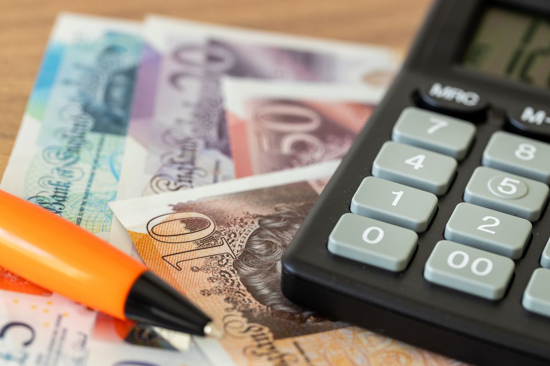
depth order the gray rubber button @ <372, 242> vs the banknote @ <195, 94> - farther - The banknote
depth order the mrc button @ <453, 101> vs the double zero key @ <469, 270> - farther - The mrc button
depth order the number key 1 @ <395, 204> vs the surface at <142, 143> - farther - The surface at <142, 143>
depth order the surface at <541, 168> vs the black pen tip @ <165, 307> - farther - The surface at <541, 168>
